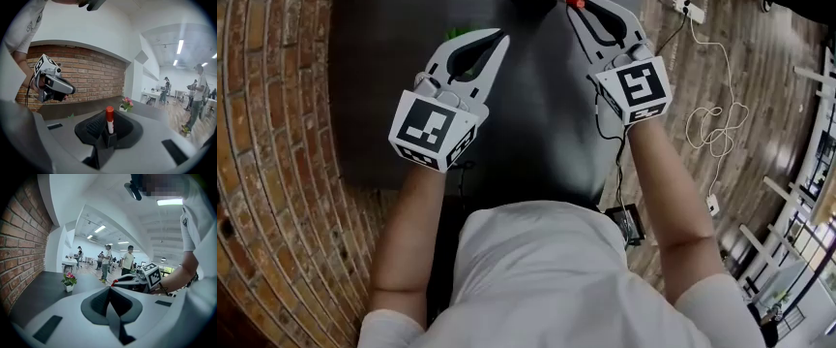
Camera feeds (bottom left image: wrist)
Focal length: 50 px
The distance from the camera to the flower pot located at (68,283) is 0.34 m.
The distance between the lens and point (68,284) is 0.33 m.
Along the camera's viewing axis, point (133,222) is 1.81 m out.
Comparing point (115,221) with point (122,231), the nearer to the camera is point (115,221).
Of point (72,271) and point (153,252), the camera is farther from point (153,252).
